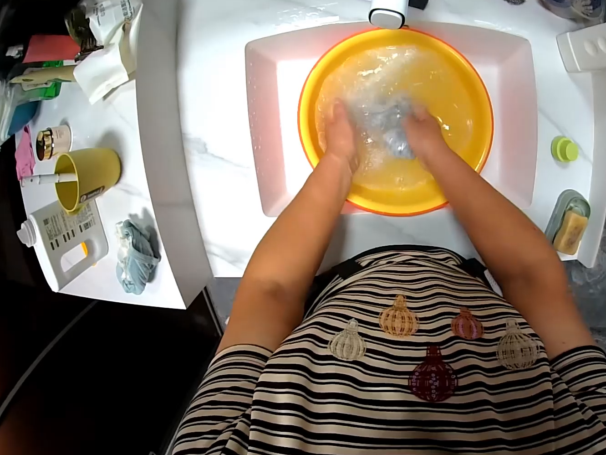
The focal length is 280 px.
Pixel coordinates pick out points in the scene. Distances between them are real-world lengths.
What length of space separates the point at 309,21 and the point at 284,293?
0.433 metres

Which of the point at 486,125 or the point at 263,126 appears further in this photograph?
the point at 263,126

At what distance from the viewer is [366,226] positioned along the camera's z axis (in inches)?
18.62

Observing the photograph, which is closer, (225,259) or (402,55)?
(402,55)

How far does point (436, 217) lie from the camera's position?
0.444 metres

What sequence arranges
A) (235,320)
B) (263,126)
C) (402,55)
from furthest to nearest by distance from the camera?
1. (263,126)
2. (402,55)
3. (235,320)

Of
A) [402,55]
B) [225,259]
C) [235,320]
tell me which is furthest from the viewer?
[225,259]

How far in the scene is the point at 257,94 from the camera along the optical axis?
465mm

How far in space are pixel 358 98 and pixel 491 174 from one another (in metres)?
0.331

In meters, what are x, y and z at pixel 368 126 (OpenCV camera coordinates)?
(0.108, -0.176, 0.455)

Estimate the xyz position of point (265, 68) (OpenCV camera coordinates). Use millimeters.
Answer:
(-82, -302, 474)

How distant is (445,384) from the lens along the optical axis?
0.165 metres

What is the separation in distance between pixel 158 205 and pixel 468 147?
1.762ft

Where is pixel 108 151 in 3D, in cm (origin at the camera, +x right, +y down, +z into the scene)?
(-34.1, -13.3, 38.4)

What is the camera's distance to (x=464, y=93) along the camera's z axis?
0.390 metres

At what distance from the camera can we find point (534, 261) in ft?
0.761

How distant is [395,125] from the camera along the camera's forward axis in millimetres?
439

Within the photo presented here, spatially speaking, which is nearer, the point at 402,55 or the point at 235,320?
the point at 235,320

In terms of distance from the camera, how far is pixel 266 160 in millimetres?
510

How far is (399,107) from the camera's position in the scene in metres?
0.432

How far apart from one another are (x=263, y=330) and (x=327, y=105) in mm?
380

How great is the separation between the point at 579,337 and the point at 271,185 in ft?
1.695

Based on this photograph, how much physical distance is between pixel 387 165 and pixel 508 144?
10.07 inches
